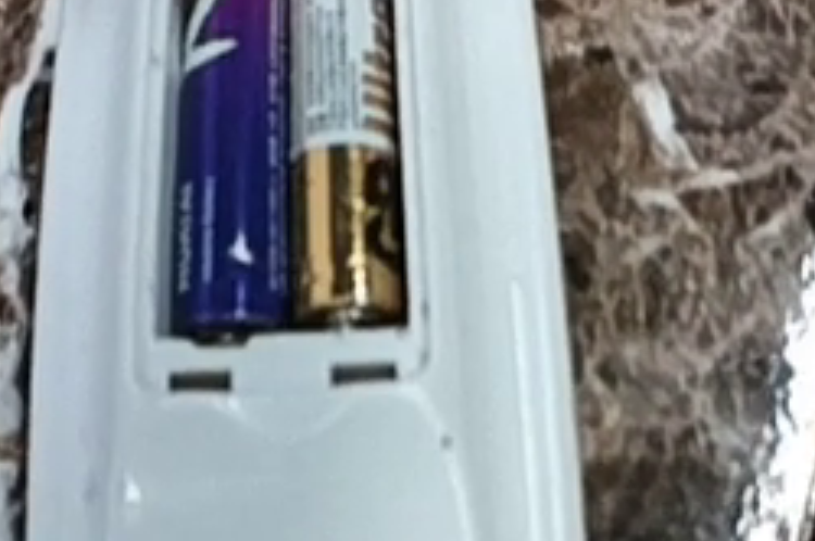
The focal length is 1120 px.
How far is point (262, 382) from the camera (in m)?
0.092
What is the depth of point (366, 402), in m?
0.091
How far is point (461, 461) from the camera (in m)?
0.090
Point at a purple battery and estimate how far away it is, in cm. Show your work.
Position in the image: (233, 27)
Endpoints: (177, 131), (285, 131)
Apparent size = 285 - 177 = 108 px
Real size ≈ 1.0 cm
Distance from the camera = focal length × real size / apparent size = 1120 × 1.0 / 108 = 10.4 cm
